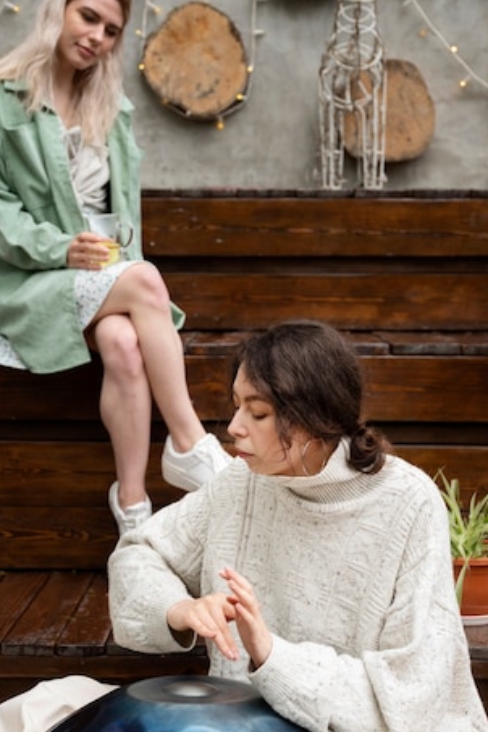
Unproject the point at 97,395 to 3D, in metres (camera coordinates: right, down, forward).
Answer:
(-0.36, 0.07, 2.65)

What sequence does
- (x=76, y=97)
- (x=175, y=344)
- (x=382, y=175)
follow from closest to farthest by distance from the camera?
1. (x=175, y=344)
2. (x=76, y=97)
3. (x=382, y=175)

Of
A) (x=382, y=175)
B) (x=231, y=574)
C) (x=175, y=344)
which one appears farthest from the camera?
(x=382, y=175)

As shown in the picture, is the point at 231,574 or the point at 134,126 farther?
the point at 134,126

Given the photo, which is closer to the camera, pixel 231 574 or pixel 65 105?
pixel 231 574

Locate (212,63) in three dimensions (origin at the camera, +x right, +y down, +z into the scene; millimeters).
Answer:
(-127, -1216, 4326)

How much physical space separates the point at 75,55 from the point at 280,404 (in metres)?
1.52

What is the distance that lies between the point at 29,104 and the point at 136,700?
174 cm

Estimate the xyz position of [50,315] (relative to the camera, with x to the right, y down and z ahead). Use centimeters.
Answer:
(-46, -12, 255)

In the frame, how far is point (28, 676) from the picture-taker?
7.05 feet

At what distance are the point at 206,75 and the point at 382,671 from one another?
3259 mm

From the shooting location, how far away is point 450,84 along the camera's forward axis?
14.4ft

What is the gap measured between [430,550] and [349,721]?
0.89 feet

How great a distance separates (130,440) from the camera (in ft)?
7.97

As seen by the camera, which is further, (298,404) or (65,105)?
(65,105)

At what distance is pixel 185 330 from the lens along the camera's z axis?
10.8 feet

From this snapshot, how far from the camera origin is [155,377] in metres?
2.44

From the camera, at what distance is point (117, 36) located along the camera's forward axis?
2802mm

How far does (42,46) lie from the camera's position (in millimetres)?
2747

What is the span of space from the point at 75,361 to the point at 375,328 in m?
1.11

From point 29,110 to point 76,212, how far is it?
28 centimetres

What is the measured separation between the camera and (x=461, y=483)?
2.59 metres

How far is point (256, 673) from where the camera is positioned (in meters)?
1.50
